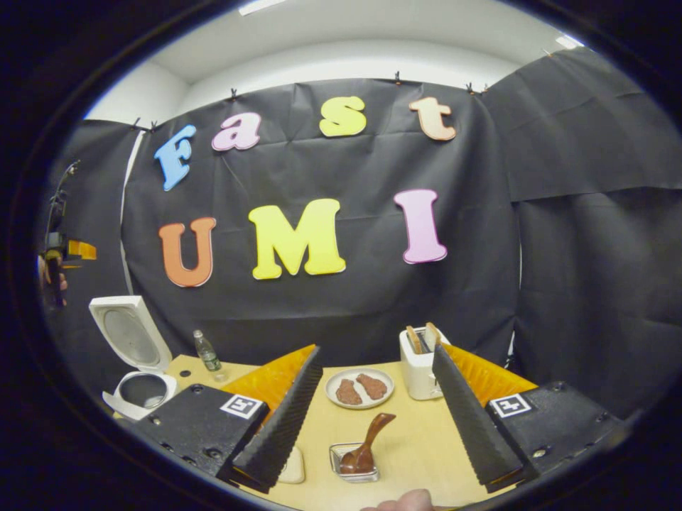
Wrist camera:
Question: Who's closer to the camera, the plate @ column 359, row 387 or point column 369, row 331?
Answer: The plate @ column 359, row 387

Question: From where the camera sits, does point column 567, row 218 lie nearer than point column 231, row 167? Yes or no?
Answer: Yes

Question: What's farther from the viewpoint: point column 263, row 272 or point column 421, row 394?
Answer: Point column 263, row 272

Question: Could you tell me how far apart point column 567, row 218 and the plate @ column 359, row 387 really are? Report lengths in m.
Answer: 0.970 m

